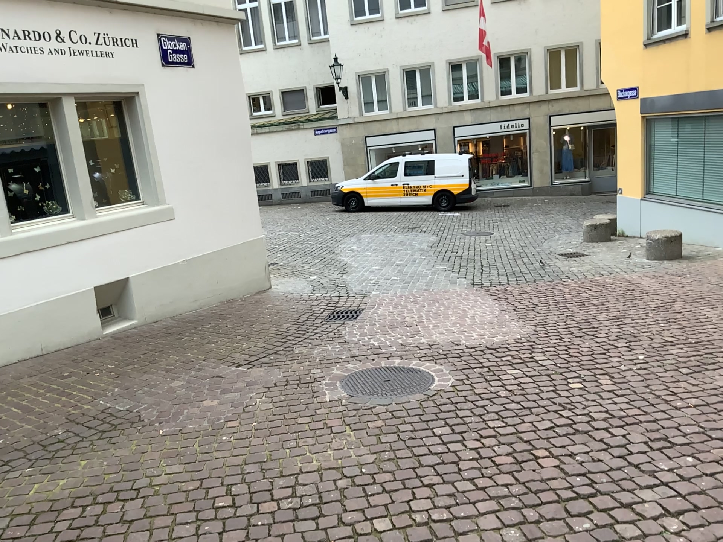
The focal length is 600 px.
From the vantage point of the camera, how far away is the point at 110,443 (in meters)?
3.75

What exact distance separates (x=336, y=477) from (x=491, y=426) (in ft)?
3.37

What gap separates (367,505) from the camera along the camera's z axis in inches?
109

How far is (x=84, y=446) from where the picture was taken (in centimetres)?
374

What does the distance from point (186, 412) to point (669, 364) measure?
3.48 meters

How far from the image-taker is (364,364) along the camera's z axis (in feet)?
16.2

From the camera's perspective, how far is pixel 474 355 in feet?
16.2

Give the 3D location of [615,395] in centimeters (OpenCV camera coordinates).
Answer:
(168, 80, 386)

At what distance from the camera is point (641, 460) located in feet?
9.80

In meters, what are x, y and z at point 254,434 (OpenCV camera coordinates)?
(-0.62, 1.01, 3.70)

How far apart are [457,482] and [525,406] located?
3.53 feet

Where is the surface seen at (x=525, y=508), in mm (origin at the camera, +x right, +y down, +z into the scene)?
(752, 1048, 2650)

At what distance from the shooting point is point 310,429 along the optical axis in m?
3.72

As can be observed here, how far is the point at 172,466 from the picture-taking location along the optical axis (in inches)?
132

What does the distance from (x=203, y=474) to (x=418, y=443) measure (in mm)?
1193

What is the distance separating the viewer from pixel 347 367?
193 inches
